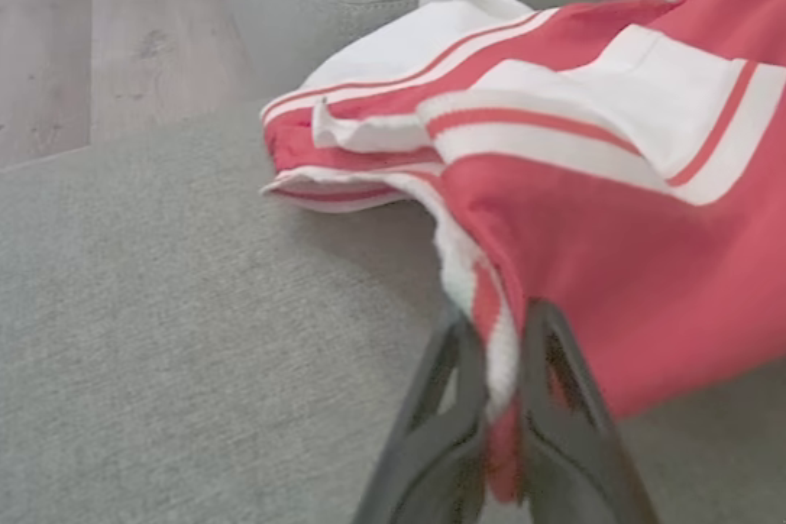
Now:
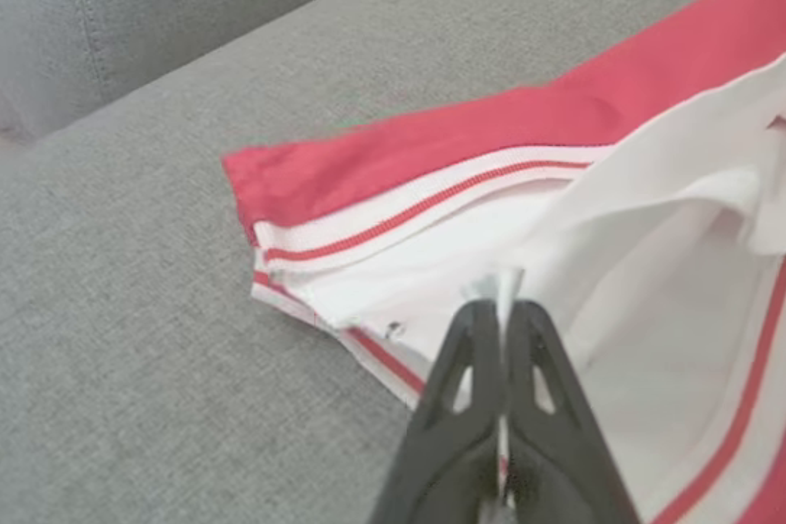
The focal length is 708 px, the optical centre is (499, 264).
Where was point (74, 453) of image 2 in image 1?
[222, 259]
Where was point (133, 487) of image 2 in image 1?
[256, 287]
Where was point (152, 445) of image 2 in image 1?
[282, 263]
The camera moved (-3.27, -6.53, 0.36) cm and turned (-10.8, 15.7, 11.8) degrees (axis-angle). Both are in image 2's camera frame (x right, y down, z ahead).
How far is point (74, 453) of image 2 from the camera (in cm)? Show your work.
Match in image 1: (222, 259)
Lens distortion: small
Corrected for the turn = (222, 259) rotated by (10.8, -15.7, -11.8) degrees = (-49, 202)
Parallax in y = 202 - 453 = -251 px
Pixels from centre = 202 - 264 = -62 px
Depth = (focal length * move down - pixels from centre * move ahead) / parallax = (708 * (-6.53) - (-62) * 0.36) / (-251) = (-4623.24 - (-22.32)) / (-251) = -4600.92 / (-251) = 18.3 cm
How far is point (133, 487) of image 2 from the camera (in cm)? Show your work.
Match in image 1: (256, 287)
Lens distortion: small
Corrected for the turn = (256, 287) rotated by (10.8, -15.7, -11.8) degrees = (6, 226)
Parallax in y = 226 - 487 = -261 px
Pixels from centre = 226 - 264 = -38 px
Depth = (focal length * move down - pixels from centre * move ahead) / parallax = (708 * (-6.53) - (-38) * 0.36) / (-261) = (-4623.24 - (-13.68)) / (-261) = -4609.56 / (-261) = 17.7 cm
